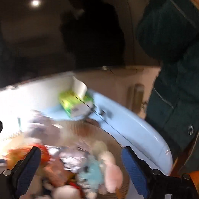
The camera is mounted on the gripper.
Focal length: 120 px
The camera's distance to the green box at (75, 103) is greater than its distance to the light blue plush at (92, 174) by 25.8cm.
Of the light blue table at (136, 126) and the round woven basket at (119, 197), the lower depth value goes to the round woven basket.
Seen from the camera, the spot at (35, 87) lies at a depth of 42.6cm.
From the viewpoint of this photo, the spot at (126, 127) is 35.5cm away.
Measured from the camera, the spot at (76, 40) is 35.0cm away.
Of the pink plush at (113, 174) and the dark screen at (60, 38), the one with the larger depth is the dark screen.
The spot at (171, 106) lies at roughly 33.3cm from the camera.
